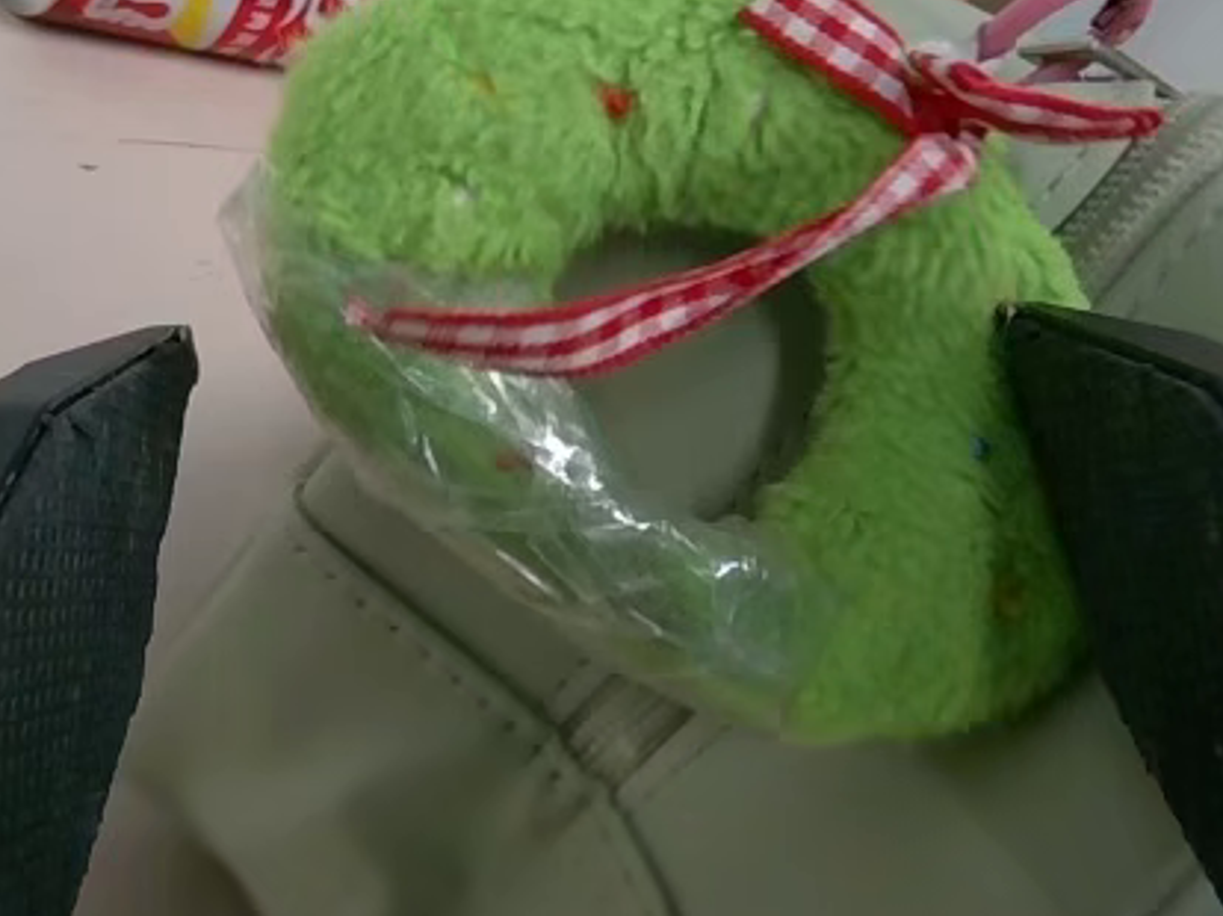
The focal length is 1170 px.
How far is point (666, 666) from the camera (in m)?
0.091
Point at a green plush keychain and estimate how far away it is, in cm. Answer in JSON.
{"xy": [527, 104], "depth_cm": 9.7}
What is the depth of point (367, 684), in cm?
12.5
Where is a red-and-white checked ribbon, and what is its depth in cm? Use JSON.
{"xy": [940, 101], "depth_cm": 9.5}
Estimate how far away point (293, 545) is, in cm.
12.8
